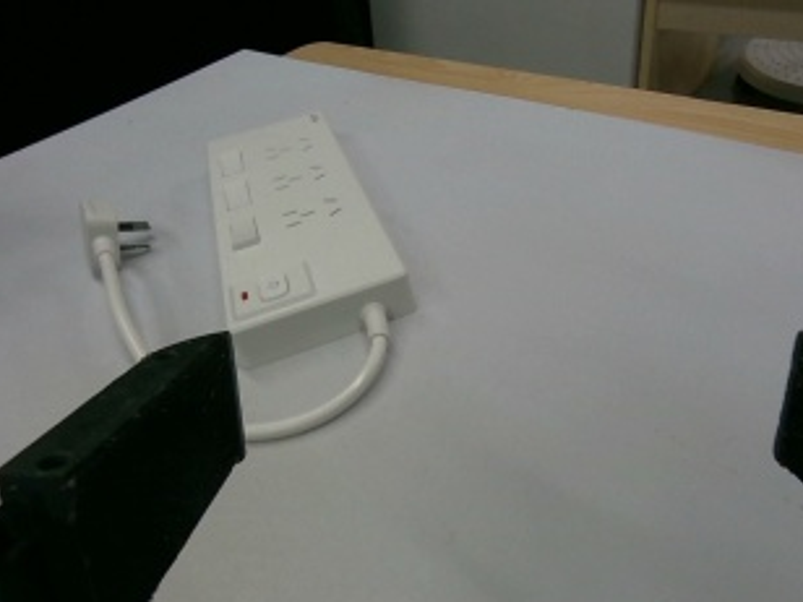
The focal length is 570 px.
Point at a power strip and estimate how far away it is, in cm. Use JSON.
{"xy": [308, 256], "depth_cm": 28.1}
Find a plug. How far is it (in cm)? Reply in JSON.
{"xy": [100, 222], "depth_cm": 31.7}
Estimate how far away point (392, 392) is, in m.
0.243
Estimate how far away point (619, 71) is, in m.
1.434
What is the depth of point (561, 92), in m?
0.494
